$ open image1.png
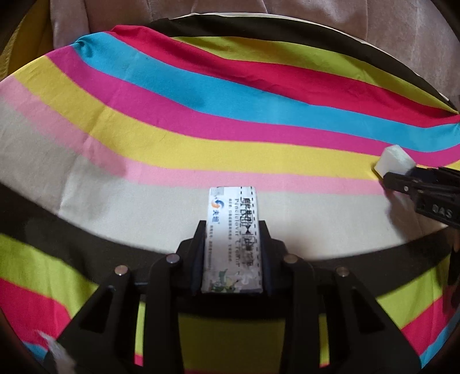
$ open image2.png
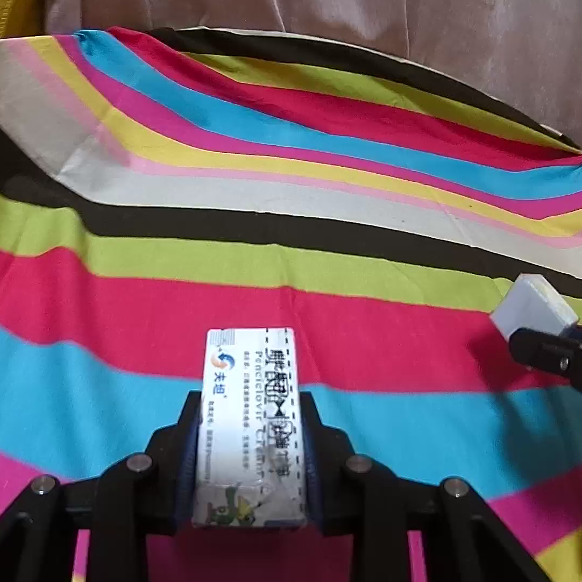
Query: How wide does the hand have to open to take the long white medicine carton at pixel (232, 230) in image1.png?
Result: 3.3 centimeters
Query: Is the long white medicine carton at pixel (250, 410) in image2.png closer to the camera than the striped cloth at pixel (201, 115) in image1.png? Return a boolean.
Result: True
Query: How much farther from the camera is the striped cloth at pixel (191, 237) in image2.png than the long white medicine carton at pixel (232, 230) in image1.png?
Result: 11.2 centimeters
